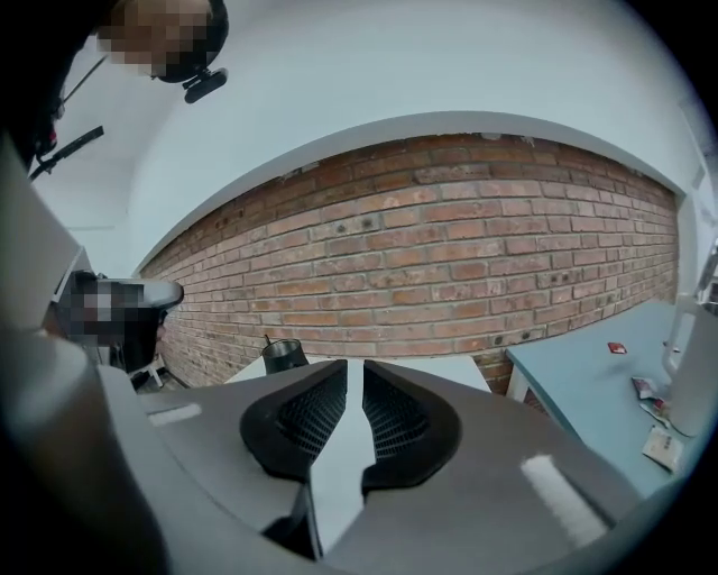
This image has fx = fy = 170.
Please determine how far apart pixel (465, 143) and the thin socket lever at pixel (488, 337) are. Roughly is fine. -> Thin socket lever not found
What depth does the camera see pixel (362, 163) at? Roughly is fine. -> Approximately 46 centimeters
Would you say pixel (454, 327) sits under 90 centimeters away from the camera? -> Yes
